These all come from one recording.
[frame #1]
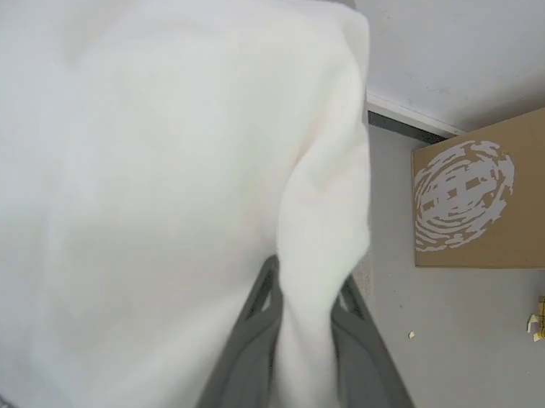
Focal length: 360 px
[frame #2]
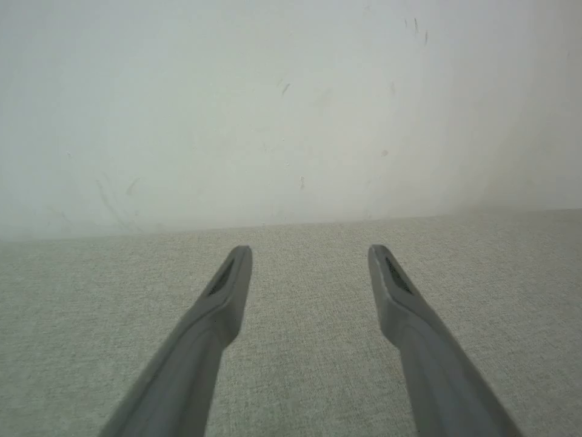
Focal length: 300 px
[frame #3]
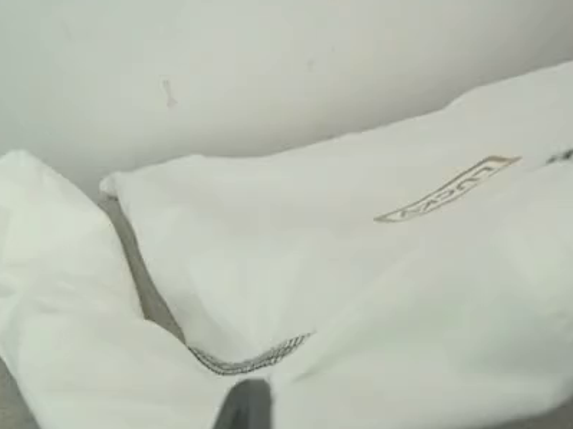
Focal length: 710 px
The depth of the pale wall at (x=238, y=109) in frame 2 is 37.8 cm.
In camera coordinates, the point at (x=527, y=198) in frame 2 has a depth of 54.2 cm.
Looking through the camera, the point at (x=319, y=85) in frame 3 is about 55.3 cm away.
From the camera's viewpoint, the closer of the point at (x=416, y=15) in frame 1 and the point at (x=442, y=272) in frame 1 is the point at (x=416, y=15) in frame 1.
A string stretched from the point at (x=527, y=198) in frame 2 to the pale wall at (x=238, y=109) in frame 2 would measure 57.2 cm.
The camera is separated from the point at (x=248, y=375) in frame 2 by 15.9 cm.
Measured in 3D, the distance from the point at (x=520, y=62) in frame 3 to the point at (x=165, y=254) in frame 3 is 42.1 cm.
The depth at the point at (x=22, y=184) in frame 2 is 39.1 cm.
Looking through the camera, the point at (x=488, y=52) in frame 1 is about 46.3 cm away.
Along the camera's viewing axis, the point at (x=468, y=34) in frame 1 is 43.1 cm out.
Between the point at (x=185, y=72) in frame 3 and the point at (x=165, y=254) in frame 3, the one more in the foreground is the point at (x=165, y=254) in frame 3.
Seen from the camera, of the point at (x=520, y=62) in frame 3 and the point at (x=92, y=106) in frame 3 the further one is the point at (x=520, y=62) in frame 3.
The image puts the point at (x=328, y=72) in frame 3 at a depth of 55.0 cm.
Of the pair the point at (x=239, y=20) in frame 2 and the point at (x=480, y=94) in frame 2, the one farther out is the point at (x=480, y=94) in frame 2.
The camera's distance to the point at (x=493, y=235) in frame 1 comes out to 55.3 cm.
